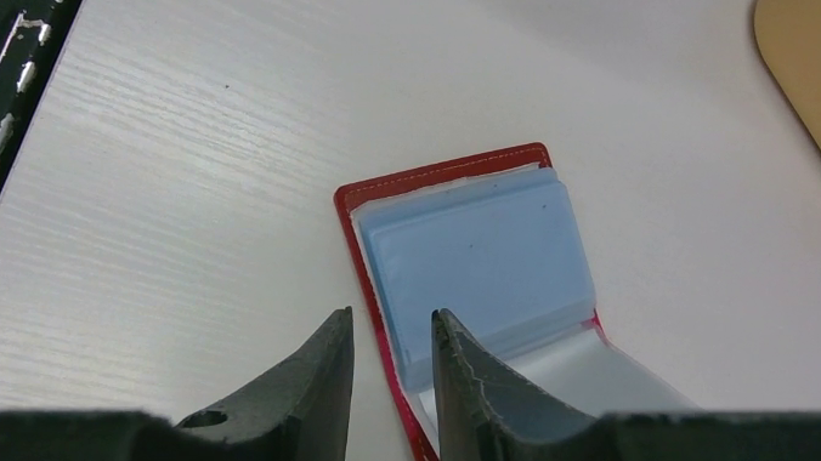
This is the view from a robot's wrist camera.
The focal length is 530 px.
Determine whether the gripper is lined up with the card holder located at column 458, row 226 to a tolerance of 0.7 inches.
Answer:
No
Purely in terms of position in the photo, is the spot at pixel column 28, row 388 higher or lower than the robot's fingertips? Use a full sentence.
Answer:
The spot at pixel column 28, row 388 is lower in the photo.
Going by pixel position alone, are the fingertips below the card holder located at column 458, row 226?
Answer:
Yes.
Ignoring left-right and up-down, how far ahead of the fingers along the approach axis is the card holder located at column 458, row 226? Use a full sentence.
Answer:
The fingertips would come level with the card holder located at column 458, row 226 after a forward move of 0.064 meters.
